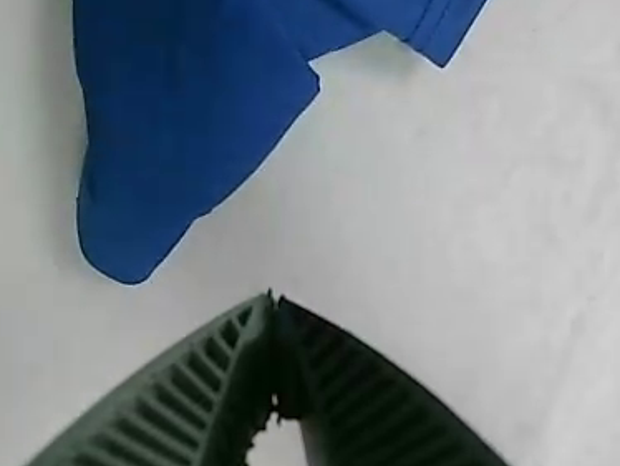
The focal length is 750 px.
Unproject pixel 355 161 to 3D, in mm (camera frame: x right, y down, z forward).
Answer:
(18, -27, 286)

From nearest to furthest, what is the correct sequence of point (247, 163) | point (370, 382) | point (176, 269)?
1. point (370, 382)
2. point (247, 163)
3. point (176, 269)

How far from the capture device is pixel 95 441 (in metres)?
0.095

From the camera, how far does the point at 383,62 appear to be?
280mm

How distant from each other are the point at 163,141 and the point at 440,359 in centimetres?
13.0

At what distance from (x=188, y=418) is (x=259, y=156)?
0.558 feet

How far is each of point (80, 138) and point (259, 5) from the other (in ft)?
0.363

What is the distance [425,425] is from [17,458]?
27.4cm

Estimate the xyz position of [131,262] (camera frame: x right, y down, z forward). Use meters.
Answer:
(-0.066, 0.011, 0.278)

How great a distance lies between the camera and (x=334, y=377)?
4.34 inches

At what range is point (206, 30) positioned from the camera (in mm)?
240

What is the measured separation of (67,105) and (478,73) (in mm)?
166

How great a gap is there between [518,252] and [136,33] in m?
0.156

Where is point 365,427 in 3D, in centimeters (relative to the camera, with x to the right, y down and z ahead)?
(0.7, 2.5, 10.0)

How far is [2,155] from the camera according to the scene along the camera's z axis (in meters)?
0.315

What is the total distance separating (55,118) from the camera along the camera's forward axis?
0.309 meters

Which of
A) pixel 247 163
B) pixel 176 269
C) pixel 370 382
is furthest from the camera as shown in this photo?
pixel 176 269

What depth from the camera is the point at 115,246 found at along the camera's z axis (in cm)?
27.3

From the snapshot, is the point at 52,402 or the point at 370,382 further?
the point at 52,402

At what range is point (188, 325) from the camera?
305 mm

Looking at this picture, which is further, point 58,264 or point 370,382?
point 58,264

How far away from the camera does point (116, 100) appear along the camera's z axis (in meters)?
0.250

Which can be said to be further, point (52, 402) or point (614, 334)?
point (52, 402)
